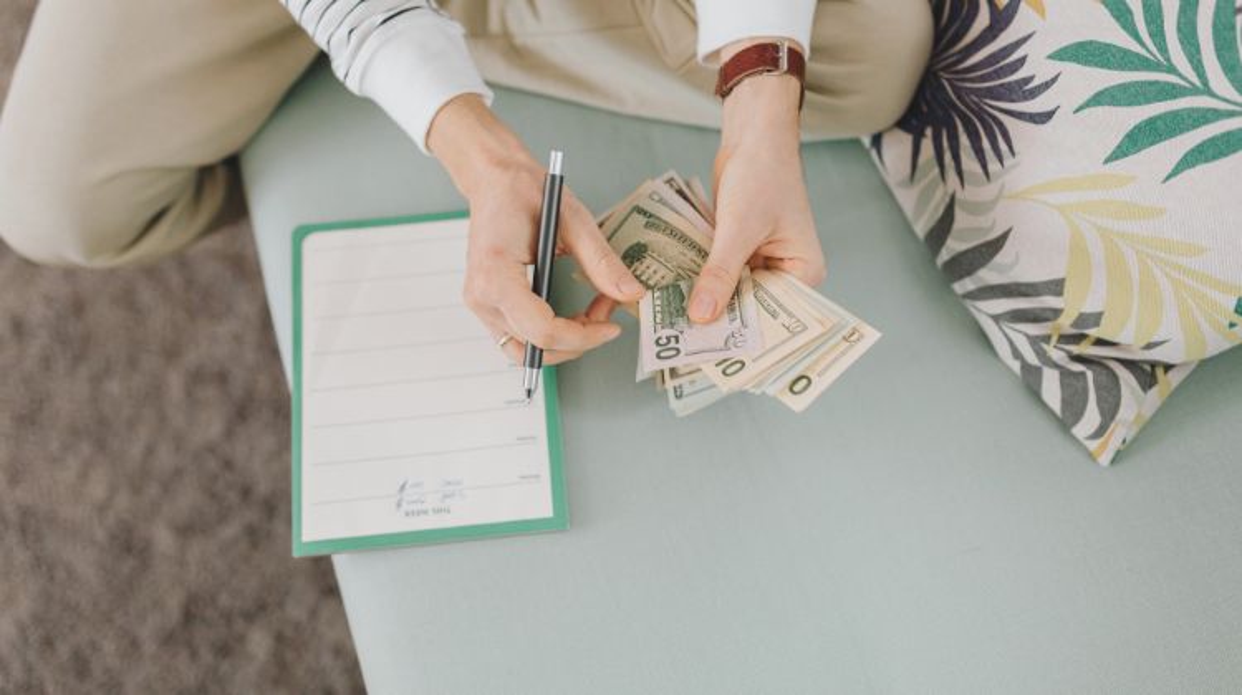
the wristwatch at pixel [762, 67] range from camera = 0.682 metres.
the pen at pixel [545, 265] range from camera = 0.651 metres.
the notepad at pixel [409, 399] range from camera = 0.715 metres.
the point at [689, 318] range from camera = 0.653 metres.
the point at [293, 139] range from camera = 0.796 metres.
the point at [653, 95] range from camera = 0.794 metres.
